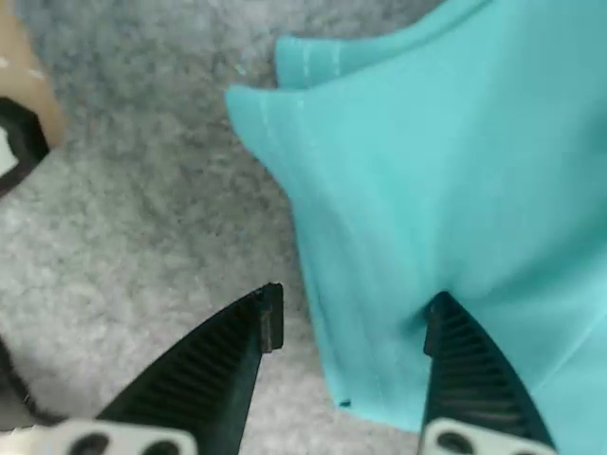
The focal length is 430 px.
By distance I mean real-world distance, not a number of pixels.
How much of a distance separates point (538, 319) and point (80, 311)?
6.12 inches

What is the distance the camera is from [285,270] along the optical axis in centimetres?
14.0

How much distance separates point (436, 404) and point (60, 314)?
0.455ft

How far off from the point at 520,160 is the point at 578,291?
4.5 centimetres

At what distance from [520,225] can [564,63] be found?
0.044 m

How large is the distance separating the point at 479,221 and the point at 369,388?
0.080 m

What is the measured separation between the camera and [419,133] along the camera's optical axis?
11.3 centimetres

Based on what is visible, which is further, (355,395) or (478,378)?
(355,395)

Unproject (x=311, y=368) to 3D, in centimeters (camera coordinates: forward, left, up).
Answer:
(16.6, -0.4, -5.6)

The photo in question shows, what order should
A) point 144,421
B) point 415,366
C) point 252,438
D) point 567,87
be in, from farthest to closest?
1. point 252,438
2. point 415,366
3. point 567,87
4. point 144,421

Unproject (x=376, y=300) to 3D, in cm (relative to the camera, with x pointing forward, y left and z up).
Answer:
(13.6, -2.4, -2.4)

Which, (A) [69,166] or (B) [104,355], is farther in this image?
(B) [104,355]

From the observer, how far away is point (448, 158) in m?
0.115

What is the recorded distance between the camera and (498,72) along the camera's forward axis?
10.2 centimetres

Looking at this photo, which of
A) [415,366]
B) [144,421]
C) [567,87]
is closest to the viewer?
[144,421]

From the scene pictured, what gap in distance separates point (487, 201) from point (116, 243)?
114 millimetres

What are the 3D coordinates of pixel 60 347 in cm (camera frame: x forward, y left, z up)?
(17.0, 9.4, -4.8)

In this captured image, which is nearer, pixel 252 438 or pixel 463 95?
pixel 463 95

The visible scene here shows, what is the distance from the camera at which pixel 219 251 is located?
0.137 meters

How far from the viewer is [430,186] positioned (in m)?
0.119

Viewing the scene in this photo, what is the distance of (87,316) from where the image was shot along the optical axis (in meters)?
0.160

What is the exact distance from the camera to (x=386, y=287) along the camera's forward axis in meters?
0.133

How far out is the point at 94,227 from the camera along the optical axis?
136 mm
